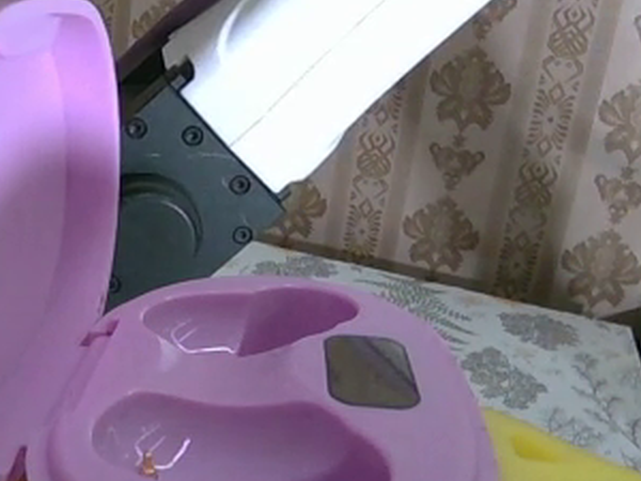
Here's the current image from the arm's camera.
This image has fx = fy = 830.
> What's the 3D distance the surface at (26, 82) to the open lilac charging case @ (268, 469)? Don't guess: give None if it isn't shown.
approx 4.5 cm
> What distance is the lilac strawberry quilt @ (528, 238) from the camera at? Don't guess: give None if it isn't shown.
None
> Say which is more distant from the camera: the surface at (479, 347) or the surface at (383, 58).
My answer is the surface at (479, 347).
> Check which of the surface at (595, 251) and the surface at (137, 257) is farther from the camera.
Looks like the surface at (595, 251).
